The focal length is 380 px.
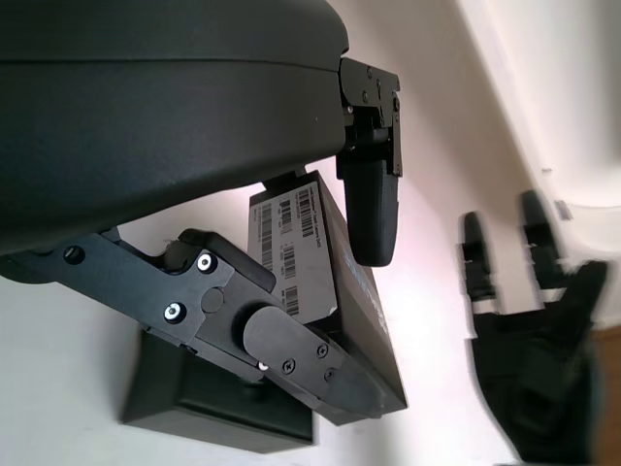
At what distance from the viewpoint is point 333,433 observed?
0.938 feet

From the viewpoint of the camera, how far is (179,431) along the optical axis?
174 millimetres

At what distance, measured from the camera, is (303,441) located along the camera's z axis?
0.194m

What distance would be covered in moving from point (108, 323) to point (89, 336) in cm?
1.0

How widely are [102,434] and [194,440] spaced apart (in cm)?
4.8

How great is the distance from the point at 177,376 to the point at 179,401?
1.0cm

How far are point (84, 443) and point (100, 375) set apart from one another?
0.087ft

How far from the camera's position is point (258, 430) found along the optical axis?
6.93 inches

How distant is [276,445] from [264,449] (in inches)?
0.56

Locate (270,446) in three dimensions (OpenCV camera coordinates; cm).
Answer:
(-2.1, 11.5, 20.0)

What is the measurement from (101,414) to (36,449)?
0.025 meters

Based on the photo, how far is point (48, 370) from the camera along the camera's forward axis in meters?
0.151

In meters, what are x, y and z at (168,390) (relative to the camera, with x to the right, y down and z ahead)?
(-0.058, 0.066, 0.154)

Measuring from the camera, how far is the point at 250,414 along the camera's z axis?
0.566 feet

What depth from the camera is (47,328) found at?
6.19 inches

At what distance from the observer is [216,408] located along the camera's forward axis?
0.160 meters

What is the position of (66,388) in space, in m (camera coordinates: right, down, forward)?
(-0.099, 0.065, 0.153)

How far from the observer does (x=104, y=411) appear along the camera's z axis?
16.1cm
